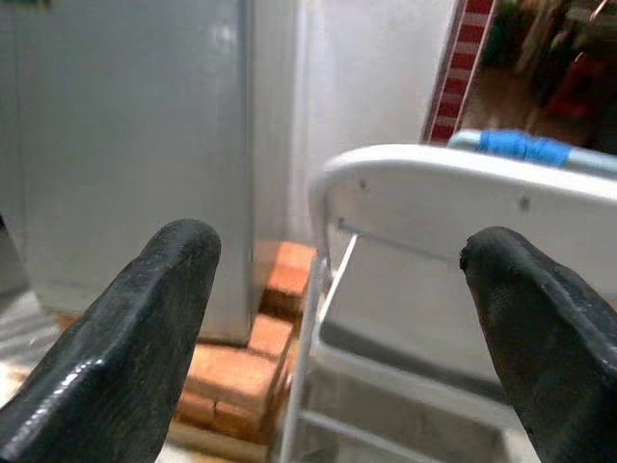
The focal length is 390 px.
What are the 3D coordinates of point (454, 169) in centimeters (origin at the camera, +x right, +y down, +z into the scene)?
(11.5, -4.7, 30.6)

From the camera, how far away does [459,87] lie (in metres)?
0.753

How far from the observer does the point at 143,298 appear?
6.5 centimetres

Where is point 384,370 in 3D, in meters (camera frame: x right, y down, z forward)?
(0.093, 0.174, 0.476)

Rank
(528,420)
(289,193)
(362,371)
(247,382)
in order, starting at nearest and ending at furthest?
1. (528,420)
2. (362,371)
3. (247,382)
4. (289,193)

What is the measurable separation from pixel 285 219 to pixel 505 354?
3.050ft

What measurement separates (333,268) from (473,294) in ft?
1.585

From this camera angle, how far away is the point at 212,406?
0.714 meters

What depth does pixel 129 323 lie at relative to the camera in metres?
0.061

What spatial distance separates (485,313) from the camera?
0.093 meters

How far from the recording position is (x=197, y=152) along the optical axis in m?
0.516

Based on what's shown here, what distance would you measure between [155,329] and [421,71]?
2.744ft

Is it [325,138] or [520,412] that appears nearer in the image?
[520,412]

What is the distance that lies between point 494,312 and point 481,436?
92.2cm

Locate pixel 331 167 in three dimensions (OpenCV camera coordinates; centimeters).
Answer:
(2.2, -5.8, 37.0)

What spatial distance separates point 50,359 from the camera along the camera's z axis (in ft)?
0.188

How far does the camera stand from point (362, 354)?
19.42 inches

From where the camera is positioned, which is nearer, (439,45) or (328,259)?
(328,259)

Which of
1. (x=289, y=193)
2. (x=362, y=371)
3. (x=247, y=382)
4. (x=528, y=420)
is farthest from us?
(x=289, y=193)

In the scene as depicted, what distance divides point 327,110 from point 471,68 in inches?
12.08

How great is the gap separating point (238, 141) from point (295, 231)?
22.75 inches

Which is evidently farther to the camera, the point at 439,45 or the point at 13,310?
the point at 13,310

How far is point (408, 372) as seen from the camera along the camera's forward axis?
1.554 ft
